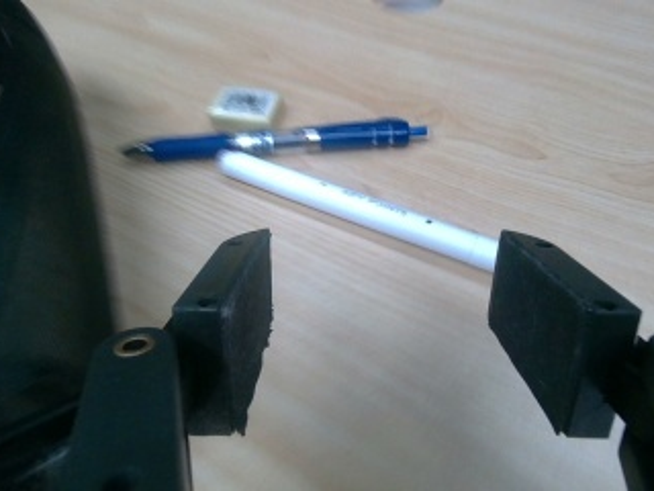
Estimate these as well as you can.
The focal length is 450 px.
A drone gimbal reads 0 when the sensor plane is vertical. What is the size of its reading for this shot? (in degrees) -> approximately 57°
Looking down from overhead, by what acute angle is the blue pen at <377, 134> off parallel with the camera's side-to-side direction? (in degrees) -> approximately 3°
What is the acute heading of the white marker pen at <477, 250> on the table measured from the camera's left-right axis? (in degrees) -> approximately 26°
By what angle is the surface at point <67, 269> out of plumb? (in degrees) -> approximately 27°
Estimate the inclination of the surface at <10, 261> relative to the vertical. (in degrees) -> approximately 50°
